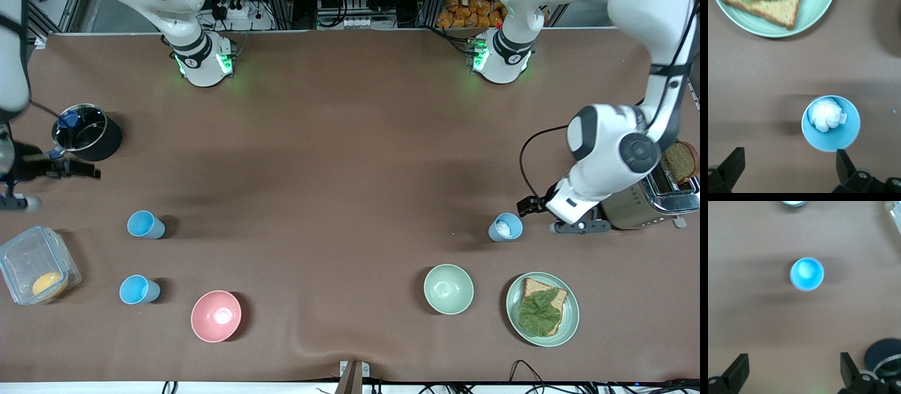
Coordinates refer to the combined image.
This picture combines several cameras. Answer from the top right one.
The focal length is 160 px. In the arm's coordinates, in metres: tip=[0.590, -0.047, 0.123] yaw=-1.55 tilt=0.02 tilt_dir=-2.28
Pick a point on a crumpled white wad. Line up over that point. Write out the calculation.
Crumpled white wad: at (826, 116)
Spot straight below the gripper: (794, 125)
Offset right in the picture ≈ 0.054 m
Offset up in the picture ≈ 0.024 m
Picture right, in the arm's axes = (cos(yaw), sin(yaw)) = (cos(-1.55), sin(-1.55)) = (0.021, -1.000)
Picture up, in the arm's axes = (-sin(yaw), cos(yaw)) = (1.000, 0.021)
Move = offset right · picture right + offset up · picture up = 0.054 · (0.021, -1.000) + 0.024 · (1.000, 0.021) = (0.025, -0.053) m
Target = tip + move = (0.590, -0.047) + (0.025, -0.053) = (0.615, -0.100) m
Length of the move = √(0.025² + (-0.053)²) = 0.059 m
Already lined up (within 0.02 m)? 0.059 ≥ 0.02, so no
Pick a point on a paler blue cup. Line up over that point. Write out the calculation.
Paler blue cup: at (831, 139)
Spot straight below the gripper: (794, 125)
Offset right in the picture ≈ 0.058 m
Offset up in the picture ≈ -0.009 m
Picture right, in the arm's axes = (cos(yaw), sin(yaw)) = (cos(-1.55), sin(-1.55)) = (0.021, -1.000)
Picture up, in the arm's axes = (-sin(yaw), cos(yaw)) = (1.000, 0.021)
Move = offset right · picture right + offset up · picture up = 0.058 · (0.021, -1.000) + (-0.009) · (1.000, 0.021) = (-0.008, -0.058) m
Target = tip + move = (0.590, -0.047) + (-0.008, -0.058) = (0.582, -0.105) m
Length of the move = √((-0.008)² + (-0.058)²) = 0.059 m
Already lined up (within 0.02 m)? 0.059 ≥ 0.02, so no
